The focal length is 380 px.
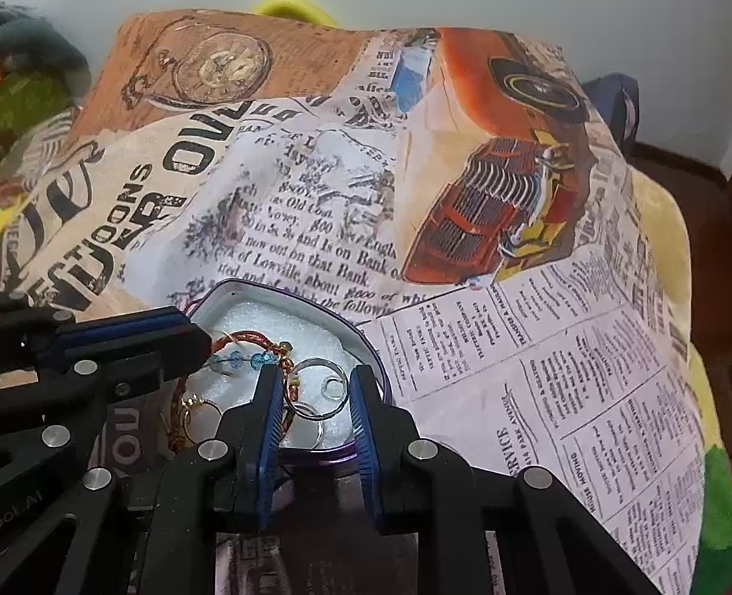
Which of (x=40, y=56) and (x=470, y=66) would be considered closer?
(x=470, y=66)

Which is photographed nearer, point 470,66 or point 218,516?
point 218,516

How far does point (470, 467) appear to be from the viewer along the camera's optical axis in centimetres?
7.5

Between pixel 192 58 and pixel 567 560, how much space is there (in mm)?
563

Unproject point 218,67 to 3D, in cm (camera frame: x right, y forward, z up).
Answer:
(-18.0, 39.6, 29.6)

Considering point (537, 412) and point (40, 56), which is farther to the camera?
point (40, 56)

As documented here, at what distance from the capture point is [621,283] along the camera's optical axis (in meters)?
0.204

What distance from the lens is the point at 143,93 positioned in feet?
1.215

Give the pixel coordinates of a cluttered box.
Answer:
(2, 106)

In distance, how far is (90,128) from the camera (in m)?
0.374

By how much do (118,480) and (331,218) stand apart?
18.0 centimetres

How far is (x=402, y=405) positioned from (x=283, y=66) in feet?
1.411

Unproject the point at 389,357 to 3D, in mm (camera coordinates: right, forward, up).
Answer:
(11, 178, -28)

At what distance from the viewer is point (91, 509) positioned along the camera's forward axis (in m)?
0.049

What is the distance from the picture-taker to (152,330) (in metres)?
0.112

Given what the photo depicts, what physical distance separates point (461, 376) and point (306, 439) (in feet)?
0.246

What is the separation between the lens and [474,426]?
0.152m

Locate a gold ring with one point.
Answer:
(188, 408)

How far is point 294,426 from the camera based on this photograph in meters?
0.138
